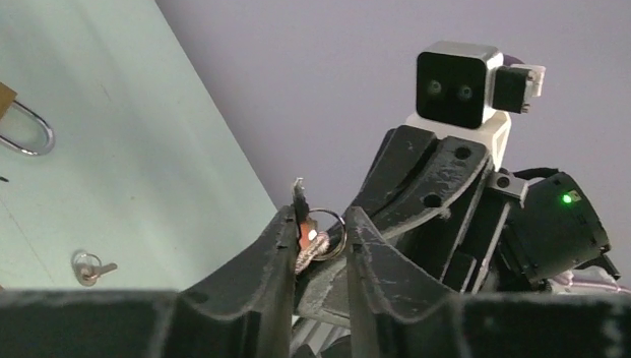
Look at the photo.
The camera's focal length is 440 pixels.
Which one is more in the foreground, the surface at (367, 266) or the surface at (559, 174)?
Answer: Looks like the surface at (367, 266).
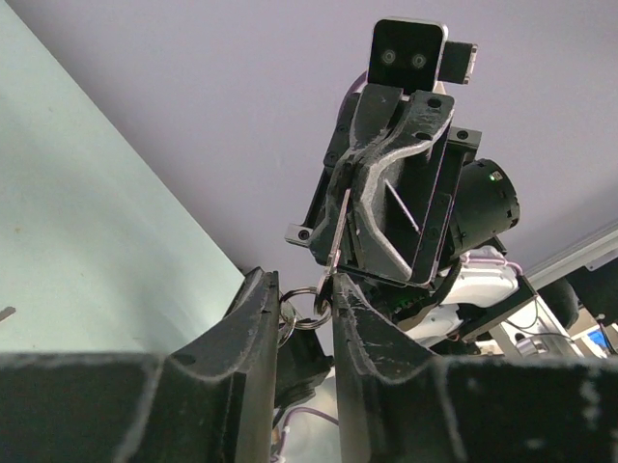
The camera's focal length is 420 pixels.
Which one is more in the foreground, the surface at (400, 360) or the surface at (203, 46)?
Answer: Looks like the surface at (400, 360).
